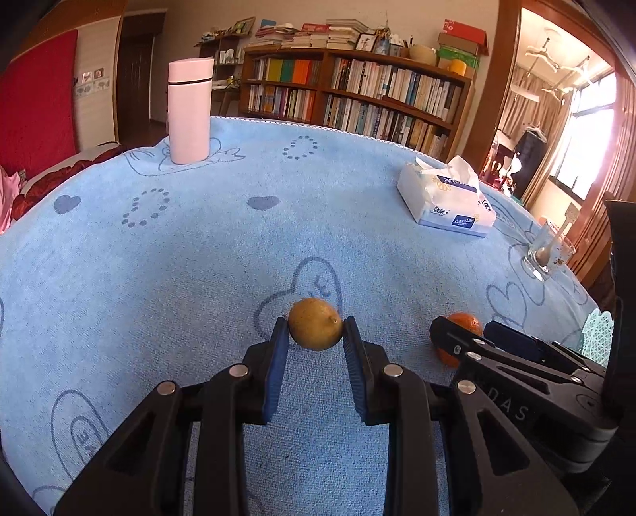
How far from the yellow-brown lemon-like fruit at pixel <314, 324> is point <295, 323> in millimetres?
About 9 millimeters.
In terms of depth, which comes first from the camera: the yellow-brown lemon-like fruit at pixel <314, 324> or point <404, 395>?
Point <404, 395>.
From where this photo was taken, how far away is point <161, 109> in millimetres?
About 2966 millimeters.
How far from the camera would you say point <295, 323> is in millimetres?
About 112 millimeters.
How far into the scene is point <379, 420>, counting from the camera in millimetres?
About 60 millimeters.
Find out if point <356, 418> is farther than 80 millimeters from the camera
Yes.
